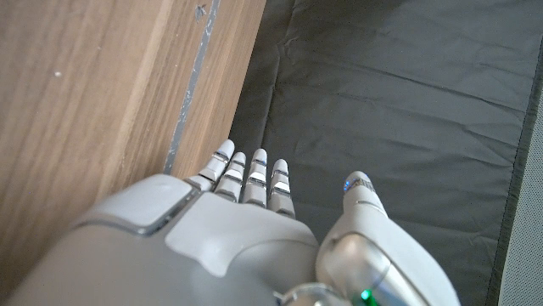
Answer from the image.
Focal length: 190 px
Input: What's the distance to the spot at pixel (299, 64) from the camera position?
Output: Around 53.2 cm.
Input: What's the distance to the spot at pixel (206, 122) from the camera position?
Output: Around 31.0 cm.
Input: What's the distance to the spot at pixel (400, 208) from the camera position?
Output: Around 52.2 cm.
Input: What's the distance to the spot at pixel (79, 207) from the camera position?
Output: Around 12.4 cm.
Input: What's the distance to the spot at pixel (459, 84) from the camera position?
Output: Around 55.0 cm.
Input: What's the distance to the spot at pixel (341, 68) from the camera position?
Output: Around 53.2 cm.
